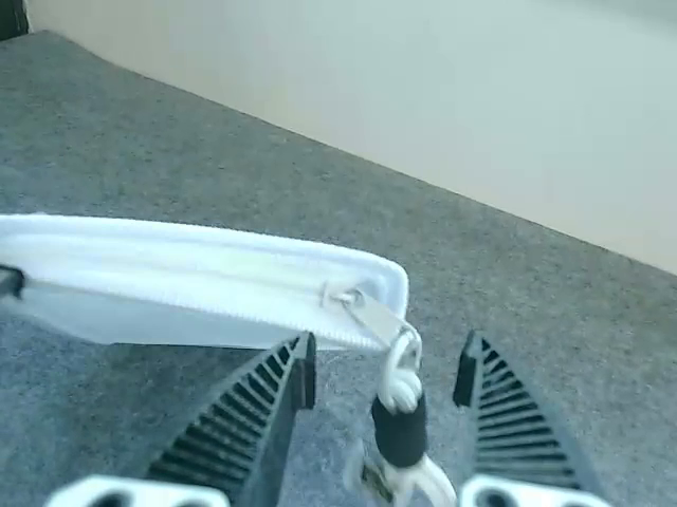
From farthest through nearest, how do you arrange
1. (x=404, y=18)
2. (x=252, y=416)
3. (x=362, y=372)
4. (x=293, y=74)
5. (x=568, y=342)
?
(x=293, y=74)
(x=404, y=18)
(x=568, y=342)
(x=362, y=372)
(x=252, y=416)

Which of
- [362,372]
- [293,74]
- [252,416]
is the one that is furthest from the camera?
[293,74]

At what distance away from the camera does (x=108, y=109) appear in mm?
527

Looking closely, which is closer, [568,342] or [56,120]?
[568,342]

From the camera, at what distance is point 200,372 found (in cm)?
29.8

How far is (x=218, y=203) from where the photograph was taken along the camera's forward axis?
43.1 centimetres

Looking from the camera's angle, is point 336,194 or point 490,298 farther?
point 336,194

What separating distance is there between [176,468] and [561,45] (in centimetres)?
46.4

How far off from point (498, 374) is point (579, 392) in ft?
0.894

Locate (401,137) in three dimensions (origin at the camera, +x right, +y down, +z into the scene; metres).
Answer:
(0.056, -0.129, 0.530)

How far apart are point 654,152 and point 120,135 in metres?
0.521

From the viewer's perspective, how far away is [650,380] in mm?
360

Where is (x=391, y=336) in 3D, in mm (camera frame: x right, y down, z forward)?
(12, 24, 139)

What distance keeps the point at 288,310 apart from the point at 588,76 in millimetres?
413

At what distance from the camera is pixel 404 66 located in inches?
19.10

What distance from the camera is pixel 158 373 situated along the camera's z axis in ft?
0.961

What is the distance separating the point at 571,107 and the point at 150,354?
417 mm

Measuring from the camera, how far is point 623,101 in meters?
0.432

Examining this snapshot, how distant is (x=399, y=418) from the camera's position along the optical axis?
145 millimetres

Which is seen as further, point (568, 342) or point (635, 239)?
point (635, 239)

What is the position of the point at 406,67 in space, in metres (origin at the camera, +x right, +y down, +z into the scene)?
(0.056, -0.190, 0.485)

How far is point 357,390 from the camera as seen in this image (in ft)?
1.003

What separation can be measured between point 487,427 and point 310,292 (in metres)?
0.066
